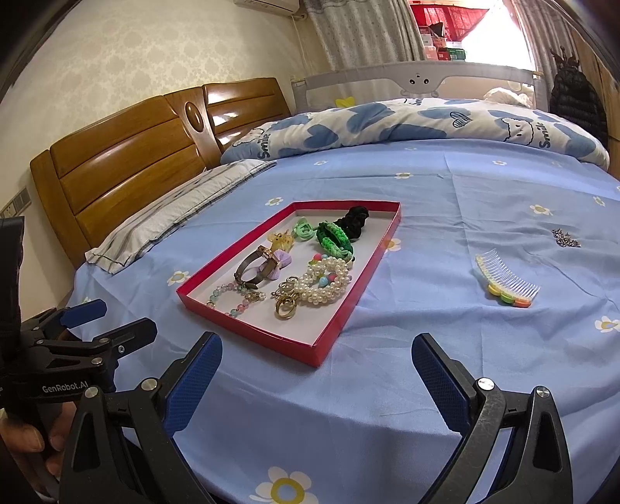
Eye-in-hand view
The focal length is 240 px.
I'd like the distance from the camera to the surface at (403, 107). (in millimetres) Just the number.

817

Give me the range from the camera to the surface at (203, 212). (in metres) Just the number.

0.654

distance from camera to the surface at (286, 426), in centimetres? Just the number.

13.9

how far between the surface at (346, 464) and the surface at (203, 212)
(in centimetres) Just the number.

71.1

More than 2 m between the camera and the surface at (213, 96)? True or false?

false

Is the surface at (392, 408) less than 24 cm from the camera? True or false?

true

